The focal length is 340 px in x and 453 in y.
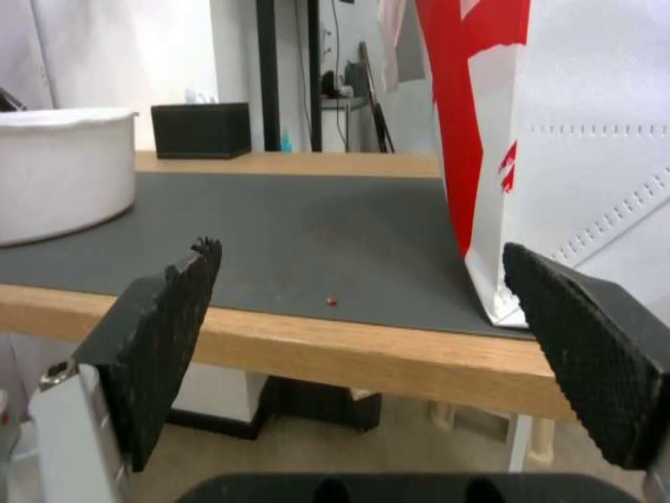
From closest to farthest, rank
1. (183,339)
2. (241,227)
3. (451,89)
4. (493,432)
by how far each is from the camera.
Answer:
1. (183,339)
2. (451,89)
3. (241,227)
4. (493,432)

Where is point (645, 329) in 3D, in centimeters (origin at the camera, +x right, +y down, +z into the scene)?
(7.2, 1.4, 7.8)

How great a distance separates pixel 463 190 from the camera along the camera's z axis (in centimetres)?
25.1

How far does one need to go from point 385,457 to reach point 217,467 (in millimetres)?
565

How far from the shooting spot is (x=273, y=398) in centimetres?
129.3

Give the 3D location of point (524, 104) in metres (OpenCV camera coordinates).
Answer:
(0.116, -0.067, 0.209)

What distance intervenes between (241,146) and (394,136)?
94.54 inches

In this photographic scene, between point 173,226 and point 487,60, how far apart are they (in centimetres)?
38.3

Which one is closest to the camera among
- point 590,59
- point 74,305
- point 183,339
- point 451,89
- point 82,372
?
point 82,372

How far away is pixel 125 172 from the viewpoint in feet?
1.475

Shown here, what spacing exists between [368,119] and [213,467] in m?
2.367

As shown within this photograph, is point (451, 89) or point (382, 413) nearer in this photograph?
point (451, 89)

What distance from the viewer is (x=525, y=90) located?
0.207m

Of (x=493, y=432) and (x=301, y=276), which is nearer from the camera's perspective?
(x=301, y=276)

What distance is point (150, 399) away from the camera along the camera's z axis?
0.263ft

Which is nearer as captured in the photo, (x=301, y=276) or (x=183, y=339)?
(x=183, y=339)

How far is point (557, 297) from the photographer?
0.321ft

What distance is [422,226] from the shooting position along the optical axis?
0.410 meters

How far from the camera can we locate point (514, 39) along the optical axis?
198mm

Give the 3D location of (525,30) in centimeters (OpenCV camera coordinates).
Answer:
(11.0, -9.5, 19.6)

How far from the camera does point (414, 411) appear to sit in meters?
1.288

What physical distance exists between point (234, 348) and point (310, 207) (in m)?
0.247

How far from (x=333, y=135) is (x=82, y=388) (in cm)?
206.3
